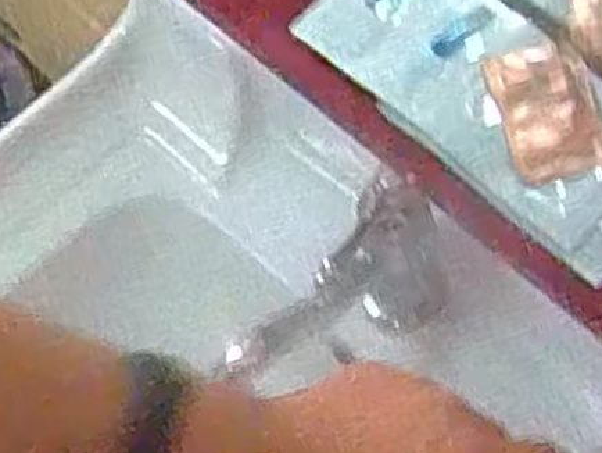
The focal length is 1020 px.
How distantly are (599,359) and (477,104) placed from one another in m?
0.289

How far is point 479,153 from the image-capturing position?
0.473 metres

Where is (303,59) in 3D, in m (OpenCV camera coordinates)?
(0.001, -0.083, 0.509)

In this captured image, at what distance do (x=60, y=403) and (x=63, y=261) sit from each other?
0.359m

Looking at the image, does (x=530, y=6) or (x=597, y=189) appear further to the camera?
(x=530, y=6)

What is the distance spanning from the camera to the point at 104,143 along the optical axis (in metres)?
0.792

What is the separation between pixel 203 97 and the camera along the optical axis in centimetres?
79.0

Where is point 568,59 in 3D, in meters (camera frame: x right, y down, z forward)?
(0.127, -0.080, 0.487)

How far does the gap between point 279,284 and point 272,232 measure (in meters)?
0.041

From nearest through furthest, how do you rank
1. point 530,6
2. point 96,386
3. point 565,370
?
point 96,386 → point 530,6 → point 565,370

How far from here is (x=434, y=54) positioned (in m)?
0.492

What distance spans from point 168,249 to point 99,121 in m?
0.112

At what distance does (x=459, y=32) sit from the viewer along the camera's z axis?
0.498 m

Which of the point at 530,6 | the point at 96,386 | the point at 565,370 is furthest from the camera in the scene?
the point at 565,370

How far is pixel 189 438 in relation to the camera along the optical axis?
453mm

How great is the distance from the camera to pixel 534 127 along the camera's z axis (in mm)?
473

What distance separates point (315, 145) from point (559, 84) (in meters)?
0.329

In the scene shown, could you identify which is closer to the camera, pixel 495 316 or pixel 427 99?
pixel 427 99

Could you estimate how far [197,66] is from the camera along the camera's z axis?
0.786 metres

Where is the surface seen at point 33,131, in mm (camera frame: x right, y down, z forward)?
(-205, -73, 784)

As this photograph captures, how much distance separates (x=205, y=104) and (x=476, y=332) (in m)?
0.270

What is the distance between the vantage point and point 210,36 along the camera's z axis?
782 mm

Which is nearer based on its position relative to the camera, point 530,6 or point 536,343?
point 530,6
